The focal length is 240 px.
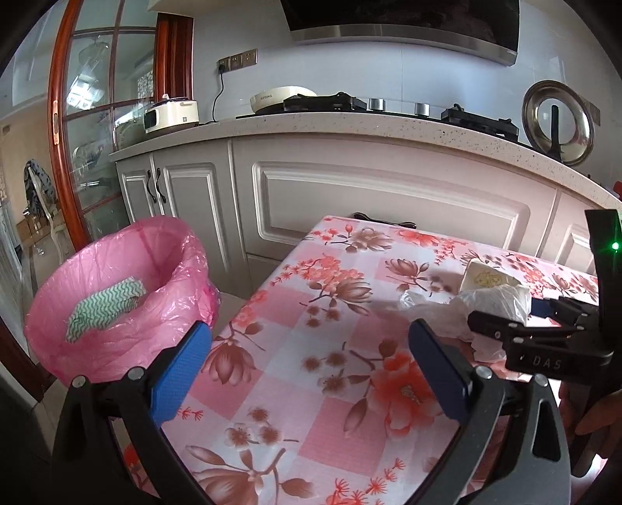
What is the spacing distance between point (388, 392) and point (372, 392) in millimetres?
13

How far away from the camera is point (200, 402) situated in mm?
155

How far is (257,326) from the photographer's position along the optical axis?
0.232 m

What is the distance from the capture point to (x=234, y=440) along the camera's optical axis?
0.431 feet

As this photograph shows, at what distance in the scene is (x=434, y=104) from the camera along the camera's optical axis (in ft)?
2.311

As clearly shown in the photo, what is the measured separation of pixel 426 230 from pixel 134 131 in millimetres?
1461

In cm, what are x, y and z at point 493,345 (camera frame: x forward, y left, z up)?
(15.1, -15.8, -7.8)

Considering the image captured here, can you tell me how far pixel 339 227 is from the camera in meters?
0.427

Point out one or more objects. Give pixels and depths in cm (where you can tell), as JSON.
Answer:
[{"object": "stone counter", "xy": [350, 124], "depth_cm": 37.0}, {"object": "bag", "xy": [482, 306], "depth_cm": 16.8}, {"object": "red-framed glass door", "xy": [78, 116]}, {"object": "green-striped cloth", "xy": [104, 306]}]

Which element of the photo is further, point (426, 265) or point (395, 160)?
point (395, 160)

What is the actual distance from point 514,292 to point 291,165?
1.500 ft

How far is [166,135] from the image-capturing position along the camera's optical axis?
0.547 m

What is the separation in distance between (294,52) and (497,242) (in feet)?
3.501

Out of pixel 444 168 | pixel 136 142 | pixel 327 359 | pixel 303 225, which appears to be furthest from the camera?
pixel 136 142

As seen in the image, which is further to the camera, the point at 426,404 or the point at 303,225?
the point at 303,225

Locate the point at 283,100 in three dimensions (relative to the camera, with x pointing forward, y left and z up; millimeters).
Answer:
(594, 77, 453)

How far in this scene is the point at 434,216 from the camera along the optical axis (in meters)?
0.415

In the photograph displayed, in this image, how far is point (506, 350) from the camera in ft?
0.396
